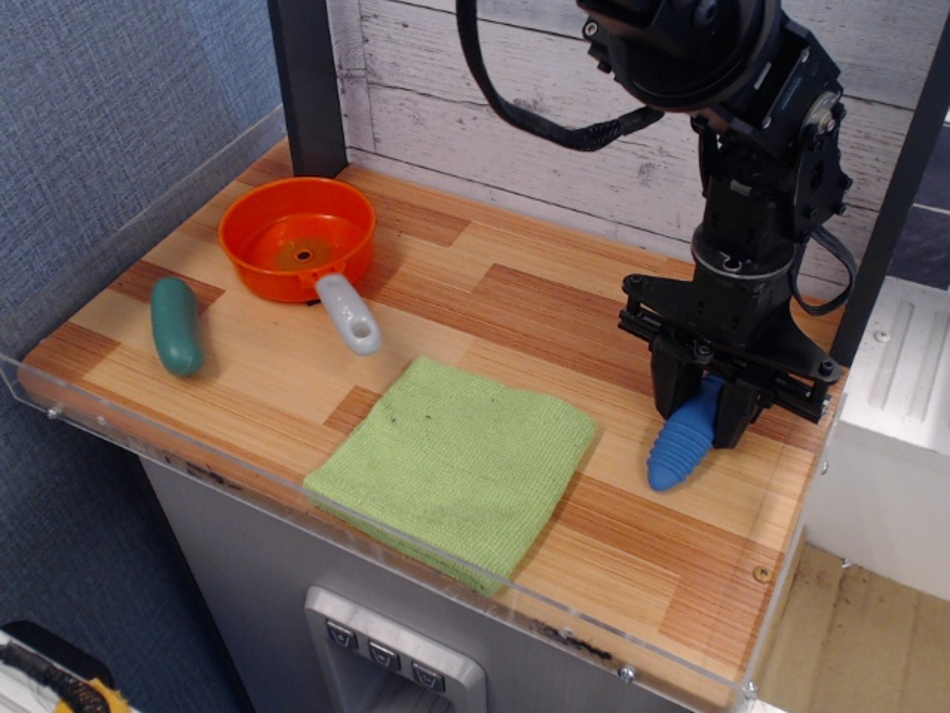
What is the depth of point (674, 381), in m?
0.417
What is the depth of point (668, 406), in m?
0.433
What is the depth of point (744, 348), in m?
0.382
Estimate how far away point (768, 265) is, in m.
0.352
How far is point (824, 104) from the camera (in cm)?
30.1
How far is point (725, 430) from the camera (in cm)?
41.6
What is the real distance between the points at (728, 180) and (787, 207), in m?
0.025
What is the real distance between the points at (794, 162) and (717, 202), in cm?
3.8
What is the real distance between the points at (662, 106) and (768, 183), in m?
0.093
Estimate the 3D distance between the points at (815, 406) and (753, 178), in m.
0.108
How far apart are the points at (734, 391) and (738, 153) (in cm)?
10.6
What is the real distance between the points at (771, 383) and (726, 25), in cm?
19.2
